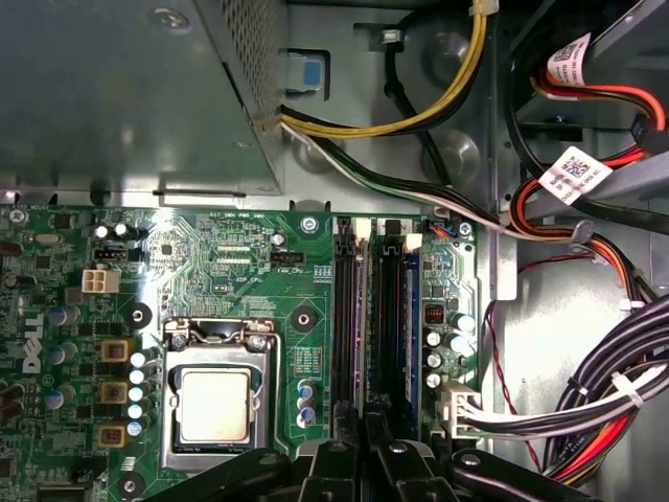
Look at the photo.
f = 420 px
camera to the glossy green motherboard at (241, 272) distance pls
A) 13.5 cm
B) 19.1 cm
B) 19.1 cm
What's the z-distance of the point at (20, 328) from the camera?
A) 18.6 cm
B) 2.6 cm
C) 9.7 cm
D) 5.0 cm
A) 18.6 cm
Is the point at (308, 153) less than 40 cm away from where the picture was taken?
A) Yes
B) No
A) Yes
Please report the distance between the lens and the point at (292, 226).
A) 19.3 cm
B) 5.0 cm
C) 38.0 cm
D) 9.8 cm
A) 19.3 cm
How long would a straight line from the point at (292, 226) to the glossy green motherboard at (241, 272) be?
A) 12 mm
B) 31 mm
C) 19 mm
B) 31 mm
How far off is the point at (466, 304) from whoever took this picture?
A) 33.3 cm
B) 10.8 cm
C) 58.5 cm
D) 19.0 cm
D) 19.0 cm
